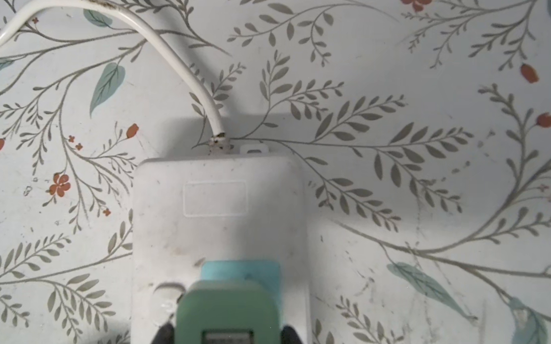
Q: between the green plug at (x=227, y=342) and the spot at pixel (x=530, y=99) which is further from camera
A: the spot at pixel (x=530, y=99)
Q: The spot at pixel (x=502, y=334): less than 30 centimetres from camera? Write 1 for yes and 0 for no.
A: 1
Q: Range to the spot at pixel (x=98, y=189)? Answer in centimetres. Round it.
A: about 18 centimetres
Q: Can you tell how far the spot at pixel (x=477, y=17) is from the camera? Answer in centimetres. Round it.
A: about 19 centimetres
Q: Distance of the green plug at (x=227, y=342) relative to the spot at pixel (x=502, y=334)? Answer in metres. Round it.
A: about 0.15 metres
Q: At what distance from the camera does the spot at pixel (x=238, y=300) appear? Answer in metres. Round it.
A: about 0.08 metres
